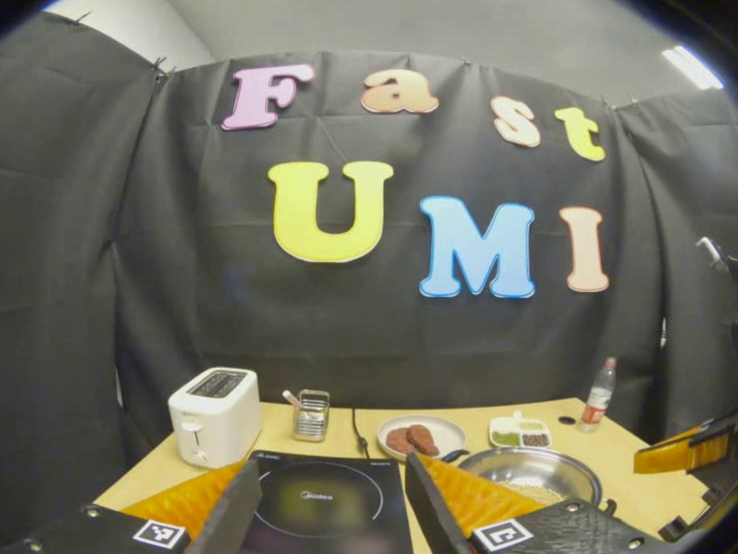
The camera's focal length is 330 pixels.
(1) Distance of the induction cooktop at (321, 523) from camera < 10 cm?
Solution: nope
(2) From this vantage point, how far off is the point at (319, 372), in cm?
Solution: 86.6 cm
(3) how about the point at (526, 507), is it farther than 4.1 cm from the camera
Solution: yep
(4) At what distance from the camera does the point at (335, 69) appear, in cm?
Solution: 87.2 cm
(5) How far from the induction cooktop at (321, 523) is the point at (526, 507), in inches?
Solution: 15.8 in
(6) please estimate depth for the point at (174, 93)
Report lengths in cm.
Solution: 81.3 cm
